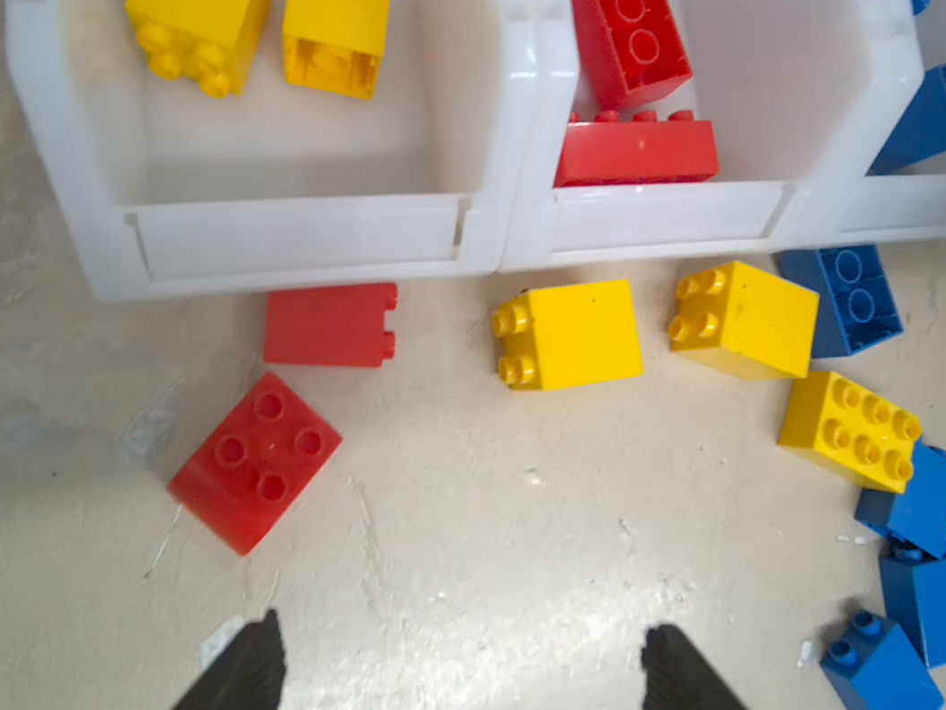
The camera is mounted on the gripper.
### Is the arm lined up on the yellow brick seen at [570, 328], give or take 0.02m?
No

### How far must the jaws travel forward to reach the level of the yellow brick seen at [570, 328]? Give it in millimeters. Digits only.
115

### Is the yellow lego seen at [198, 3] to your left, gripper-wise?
Yes

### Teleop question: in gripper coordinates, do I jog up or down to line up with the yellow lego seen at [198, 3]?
up

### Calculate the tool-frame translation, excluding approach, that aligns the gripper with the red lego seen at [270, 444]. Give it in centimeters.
left 6.1, down 2.7

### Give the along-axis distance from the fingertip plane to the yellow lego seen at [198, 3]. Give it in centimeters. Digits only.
13.7

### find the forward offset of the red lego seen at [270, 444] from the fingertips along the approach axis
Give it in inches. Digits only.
3.4

